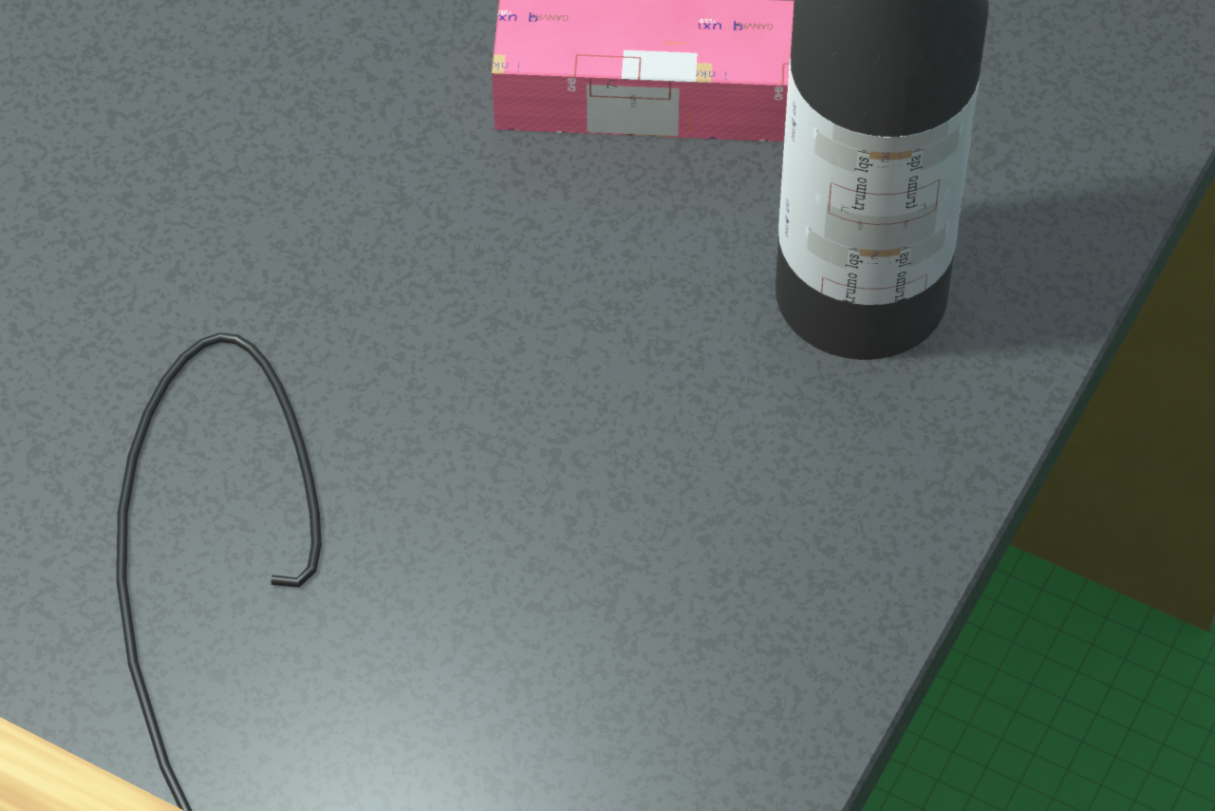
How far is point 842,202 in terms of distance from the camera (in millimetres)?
1261

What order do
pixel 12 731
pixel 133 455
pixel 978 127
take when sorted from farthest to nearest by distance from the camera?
pixel 978 127, pixel 133 455, pixel 12 731

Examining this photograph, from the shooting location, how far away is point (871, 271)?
129.3cm

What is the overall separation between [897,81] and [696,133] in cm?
22.9

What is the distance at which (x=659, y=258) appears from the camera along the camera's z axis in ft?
4.518

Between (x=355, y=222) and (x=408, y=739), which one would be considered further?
(x=355, y=222)

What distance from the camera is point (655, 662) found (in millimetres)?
1259

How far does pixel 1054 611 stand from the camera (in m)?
2.334

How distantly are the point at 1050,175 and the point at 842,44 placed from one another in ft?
0.789

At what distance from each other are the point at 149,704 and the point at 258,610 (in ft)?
0.201

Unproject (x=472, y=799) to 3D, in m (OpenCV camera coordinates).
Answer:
(-0.053, 0.155, 1.224)

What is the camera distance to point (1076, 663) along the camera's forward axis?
90.86 inches

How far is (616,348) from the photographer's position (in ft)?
4.425

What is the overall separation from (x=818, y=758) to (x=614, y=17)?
1.206 ft

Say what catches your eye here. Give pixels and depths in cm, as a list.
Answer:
- box [644, 67]: 138.7 cm

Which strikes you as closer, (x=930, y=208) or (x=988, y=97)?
(x=930, y=208)

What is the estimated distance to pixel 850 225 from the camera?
1.271m

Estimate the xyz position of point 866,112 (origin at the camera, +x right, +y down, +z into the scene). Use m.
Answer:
(0.101, -0.114, 1.212)
